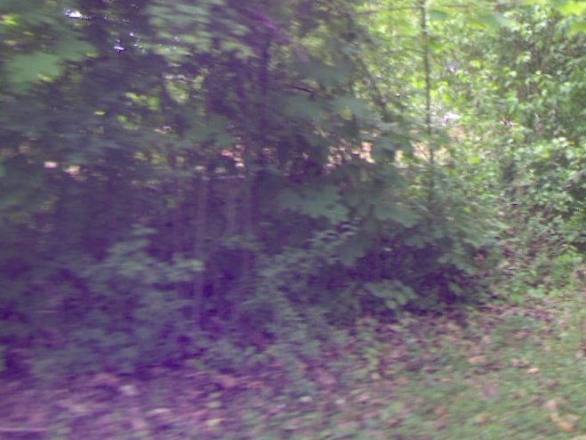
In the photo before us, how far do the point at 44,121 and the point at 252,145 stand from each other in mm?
1332

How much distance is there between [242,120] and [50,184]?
128 cm

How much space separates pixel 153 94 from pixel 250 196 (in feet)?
2.42

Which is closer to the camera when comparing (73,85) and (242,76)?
(73,85)

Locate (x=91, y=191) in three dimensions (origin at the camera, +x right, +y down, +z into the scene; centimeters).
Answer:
(-94, -13, 404)

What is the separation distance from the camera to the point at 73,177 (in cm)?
414

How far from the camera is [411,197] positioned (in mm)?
6209

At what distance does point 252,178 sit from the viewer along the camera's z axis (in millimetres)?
4454

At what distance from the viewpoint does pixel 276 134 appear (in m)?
4.45

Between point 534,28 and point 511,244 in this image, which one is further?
point 534,28

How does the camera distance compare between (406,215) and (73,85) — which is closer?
(73,85)

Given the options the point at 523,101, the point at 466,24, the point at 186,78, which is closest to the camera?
the point at 186,78

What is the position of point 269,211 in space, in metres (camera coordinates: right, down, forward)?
(-0.14, -0.05, 5.08)

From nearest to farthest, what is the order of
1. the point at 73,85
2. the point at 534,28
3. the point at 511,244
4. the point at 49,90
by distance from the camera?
the point at 73,85
the point at 49,90
the point at 511,244
the point at 534,28

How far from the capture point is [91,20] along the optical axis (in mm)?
3890

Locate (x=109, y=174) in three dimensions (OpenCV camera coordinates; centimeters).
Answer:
(-86, -20, 407)

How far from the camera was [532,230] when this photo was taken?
6.96 m

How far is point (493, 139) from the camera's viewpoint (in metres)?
7.87

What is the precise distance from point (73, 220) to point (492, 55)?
4.69m

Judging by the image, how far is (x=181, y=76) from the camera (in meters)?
4.84

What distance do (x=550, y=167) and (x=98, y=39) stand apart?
4905 mm

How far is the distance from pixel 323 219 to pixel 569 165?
3.43 m

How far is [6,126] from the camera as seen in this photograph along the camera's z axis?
328 cm
